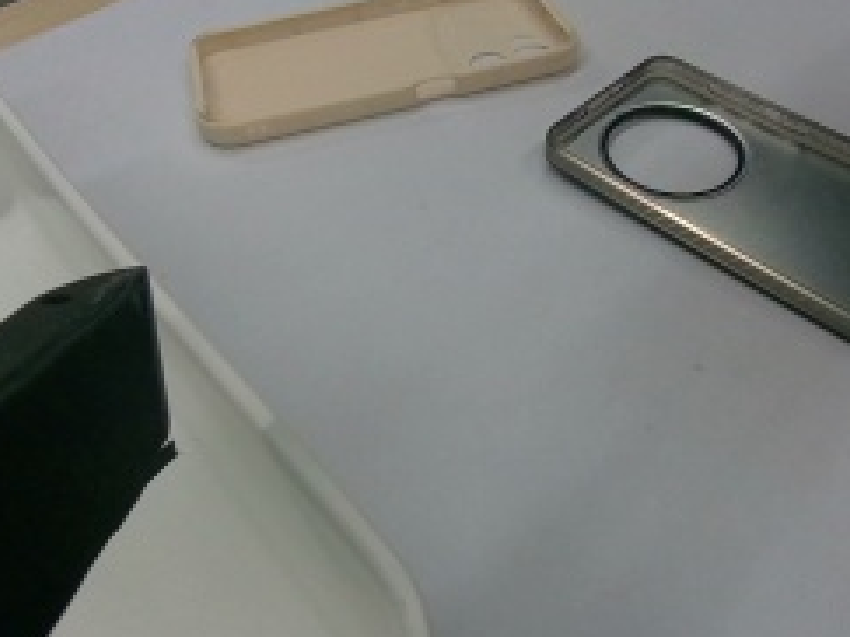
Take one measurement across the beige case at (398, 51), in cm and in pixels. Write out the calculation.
Real span ≈ 17.1 cm
Edge pixels: (195, 95), (561, 17)
Apparent span = √((561 − 195)² + (95 − 17)²) = 374 px
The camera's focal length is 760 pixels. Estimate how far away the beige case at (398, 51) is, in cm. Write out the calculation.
Distance from the camera = focal length × real span ÷ apparent span = 760 × 17.1 ÷ 374 = 34.7 cm
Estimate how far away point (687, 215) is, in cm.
26.9
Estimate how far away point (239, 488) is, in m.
0.198
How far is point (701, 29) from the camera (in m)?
0.360
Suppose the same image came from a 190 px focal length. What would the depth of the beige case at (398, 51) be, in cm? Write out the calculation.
Distance from the camera = focal length × real span ÷ apparent span = 190 × 17.1 ÷ 374 = 8.7 cm
